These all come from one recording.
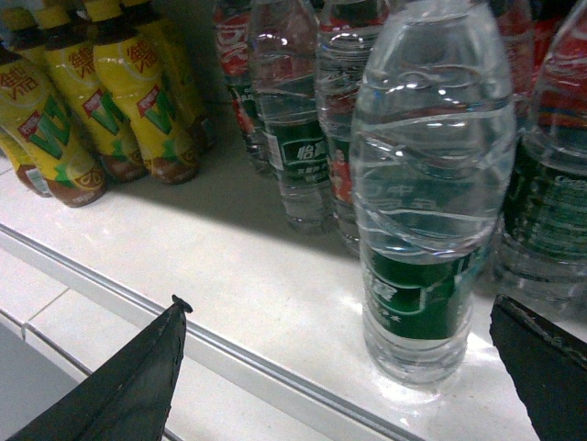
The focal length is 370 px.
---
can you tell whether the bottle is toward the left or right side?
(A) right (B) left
(A)
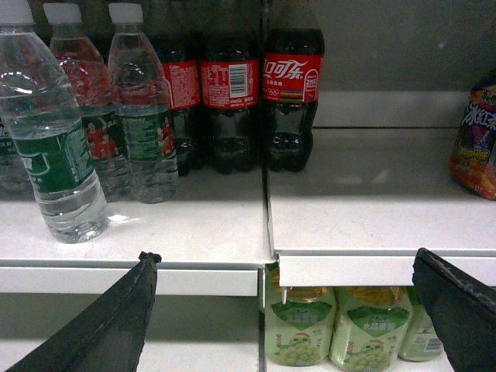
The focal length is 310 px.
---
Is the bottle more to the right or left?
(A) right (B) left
(B)
